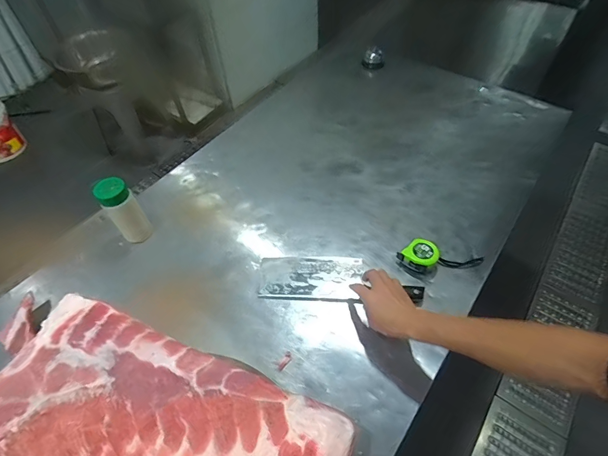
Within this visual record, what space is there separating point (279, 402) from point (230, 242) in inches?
15.44

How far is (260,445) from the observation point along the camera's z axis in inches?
18.76

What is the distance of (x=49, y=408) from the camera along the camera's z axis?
520mm

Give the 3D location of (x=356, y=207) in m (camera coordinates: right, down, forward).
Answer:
(0.127, -0.048, 0.856)

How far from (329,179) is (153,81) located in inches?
63.63

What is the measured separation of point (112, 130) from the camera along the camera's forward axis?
193.0cm

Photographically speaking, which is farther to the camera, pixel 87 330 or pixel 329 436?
pixel 87 330

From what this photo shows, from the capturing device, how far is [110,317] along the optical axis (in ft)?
1.96

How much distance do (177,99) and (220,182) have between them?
141.8 centimetres

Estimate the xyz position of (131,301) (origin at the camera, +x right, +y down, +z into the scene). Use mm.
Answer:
(-364, 154, 743)

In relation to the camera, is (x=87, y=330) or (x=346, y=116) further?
(x=346, y=116)

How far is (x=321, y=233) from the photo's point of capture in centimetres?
80.8

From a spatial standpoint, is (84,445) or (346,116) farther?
(346,116)

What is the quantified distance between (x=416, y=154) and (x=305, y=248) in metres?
0.41

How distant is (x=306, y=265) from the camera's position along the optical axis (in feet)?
2.50

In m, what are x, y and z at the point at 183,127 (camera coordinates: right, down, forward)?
(-0.745, -0.619, 2.188)

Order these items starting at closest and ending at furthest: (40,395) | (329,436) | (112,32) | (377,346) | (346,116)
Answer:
(329,436), (40,395), (377,346), (346,116), (112,32)

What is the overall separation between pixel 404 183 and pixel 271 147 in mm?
375

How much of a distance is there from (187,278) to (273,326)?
0.22 meters

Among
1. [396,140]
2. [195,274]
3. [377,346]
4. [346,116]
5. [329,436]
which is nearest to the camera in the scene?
[329,436]

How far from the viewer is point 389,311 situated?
1.874 ft

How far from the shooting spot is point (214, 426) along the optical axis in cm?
48.4

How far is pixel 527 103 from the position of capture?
1.05 meters
